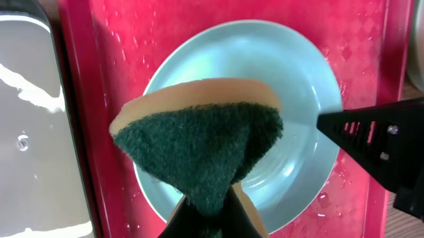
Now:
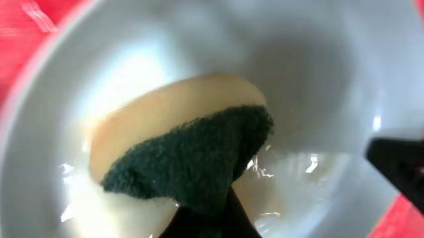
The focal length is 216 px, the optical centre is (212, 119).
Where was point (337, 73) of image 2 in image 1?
[279, 86]
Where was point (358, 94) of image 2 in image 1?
[296, 98]
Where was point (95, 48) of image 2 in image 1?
[158, 78]
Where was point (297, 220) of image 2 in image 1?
[271, 180]
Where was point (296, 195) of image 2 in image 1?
[267, 161]
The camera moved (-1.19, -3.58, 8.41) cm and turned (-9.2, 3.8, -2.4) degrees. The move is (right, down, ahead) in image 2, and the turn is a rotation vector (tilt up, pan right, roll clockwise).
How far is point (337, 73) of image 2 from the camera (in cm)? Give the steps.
Same point in image 1: (279, 86)
Lens distortion: small
Without the rotation = (279, 86) rotated by (9.2, -3.8, 2.4) degrees = (268, 53)
Disparity in x = 268 - 337 = -69 px
Pixels from centre = 268 - 212 = 56 px
Depth = (focal length * move right - pixels from centre * move ahead) / disparity = (216 * (-1.19) - 56 * 8.41) / (-69) = (-257.04 - 470.96) / (-69) = -728 / (-69) = 10.6 cm
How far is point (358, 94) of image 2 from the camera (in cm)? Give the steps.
Same point in image 1: (296, 98)
Lens distortion: small
Without the rotation = (296, 98) rotated by (9.2, -3.8, 2.4) degrees = (283, 66)
Disparity in x = 283 - 358 = -75 px
Pixels from centre = 283 - 212 = 71 px
Depth = (focal length * move right - pixels from centre * move ahead) / disparity = (216 * (-1.19) - 71 * 8.41) / (-75) = (-257.04 - 597.11) / (-75) = -854.15 / (-75) = 11.4 cm
